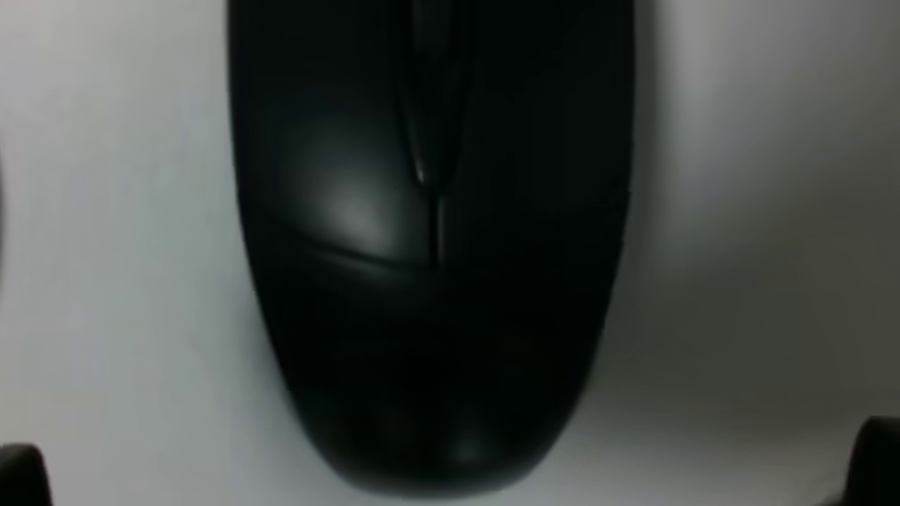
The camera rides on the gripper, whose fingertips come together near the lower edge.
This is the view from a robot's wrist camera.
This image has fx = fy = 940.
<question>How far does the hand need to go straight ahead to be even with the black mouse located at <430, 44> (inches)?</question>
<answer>1.2</answer>
